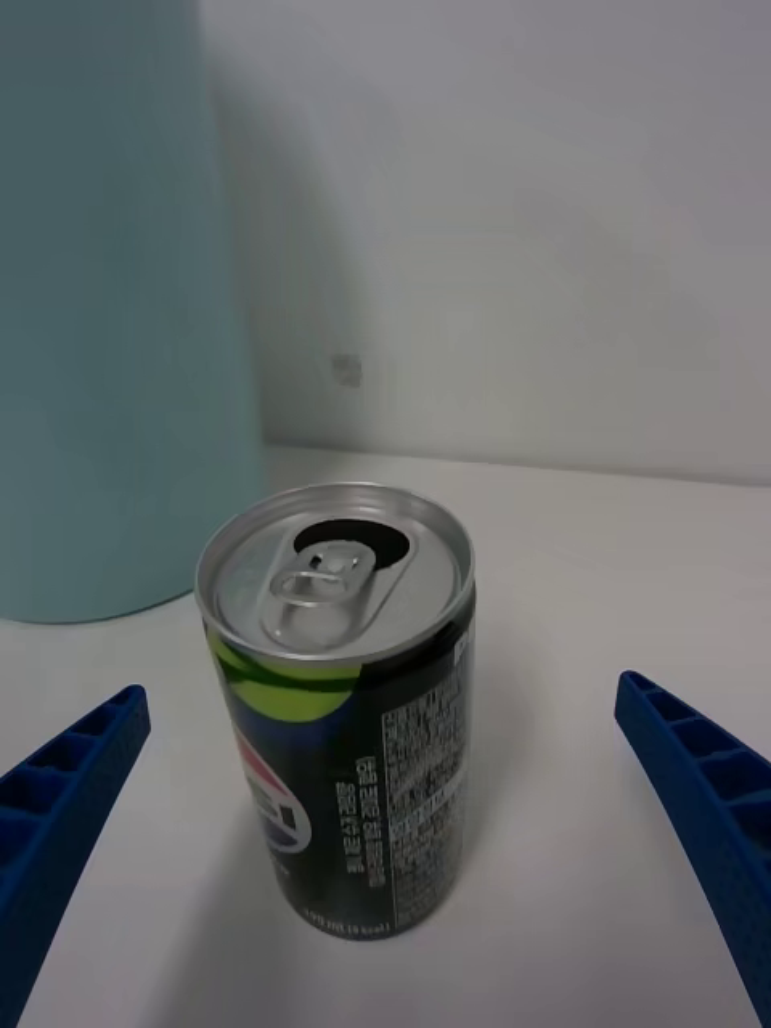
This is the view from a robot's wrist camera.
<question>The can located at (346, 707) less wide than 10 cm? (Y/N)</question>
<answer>Y.</answer>
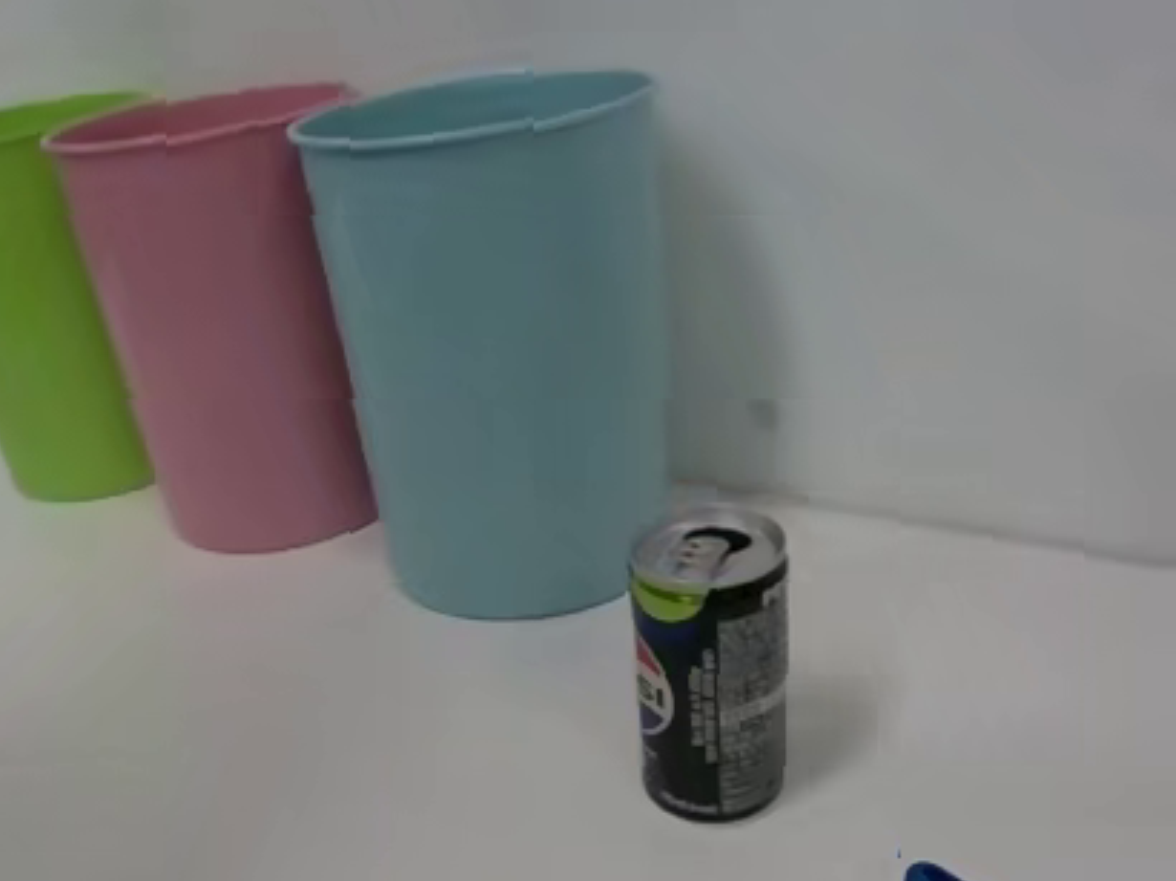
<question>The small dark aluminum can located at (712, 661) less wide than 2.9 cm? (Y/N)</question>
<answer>N.</answer>
